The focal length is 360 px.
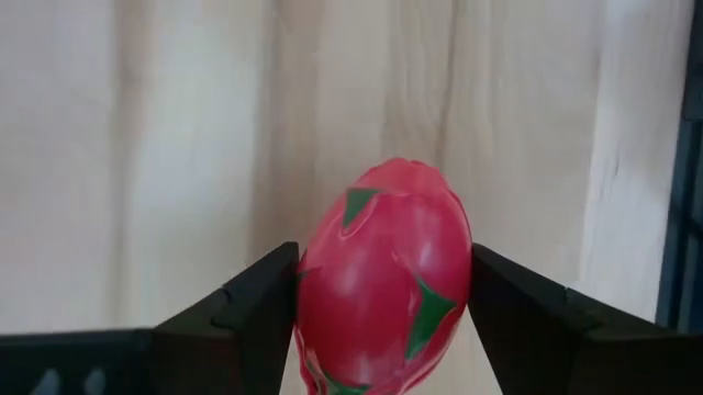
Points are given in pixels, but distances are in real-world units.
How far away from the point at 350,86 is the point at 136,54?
75 millimetres

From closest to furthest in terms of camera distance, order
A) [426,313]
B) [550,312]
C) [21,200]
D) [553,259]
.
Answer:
[550,312], [426,313], [21,200], [553,259]

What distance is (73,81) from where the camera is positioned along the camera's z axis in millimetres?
118

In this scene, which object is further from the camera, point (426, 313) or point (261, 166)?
point (261, 166)

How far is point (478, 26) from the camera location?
0.141 m

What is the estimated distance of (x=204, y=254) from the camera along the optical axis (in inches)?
5.07

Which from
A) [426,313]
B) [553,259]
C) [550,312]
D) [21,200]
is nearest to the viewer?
[550,312]

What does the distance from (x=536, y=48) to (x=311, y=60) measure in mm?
94

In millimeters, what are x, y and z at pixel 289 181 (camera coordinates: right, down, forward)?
(-24, -7, 133)

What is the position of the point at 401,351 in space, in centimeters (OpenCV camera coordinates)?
(1.1, 3.6, 8.4)

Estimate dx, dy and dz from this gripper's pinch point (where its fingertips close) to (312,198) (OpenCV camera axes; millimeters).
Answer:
(-26, -20, 25)

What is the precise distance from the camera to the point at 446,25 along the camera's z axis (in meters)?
0.139

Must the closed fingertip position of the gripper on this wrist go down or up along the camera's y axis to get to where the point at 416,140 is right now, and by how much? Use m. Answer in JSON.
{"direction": "up", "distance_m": 0.043}

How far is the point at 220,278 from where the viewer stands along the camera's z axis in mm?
130

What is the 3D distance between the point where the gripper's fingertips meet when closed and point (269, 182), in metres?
0.053

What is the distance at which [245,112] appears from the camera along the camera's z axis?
12.8cm

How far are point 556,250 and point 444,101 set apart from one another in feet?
0.269

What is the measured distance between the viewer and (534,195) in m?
0.151

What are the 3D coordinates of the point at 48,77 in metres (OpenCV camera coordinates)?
(-0.101, -0.041, 0.117)

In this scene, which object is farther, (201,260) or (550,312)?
(201,260)

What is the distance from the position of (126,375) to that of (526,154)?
0.501 ft

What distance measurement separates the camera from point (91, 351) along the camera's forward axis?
34mm

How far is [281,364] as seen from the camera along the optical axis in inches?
3.23

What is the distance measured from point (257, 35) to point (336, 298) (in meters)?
0.098

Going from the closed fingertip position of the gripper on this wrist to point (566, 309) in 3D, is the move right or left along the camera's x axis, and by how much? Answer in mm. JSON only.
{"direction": "right", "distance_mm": 28}
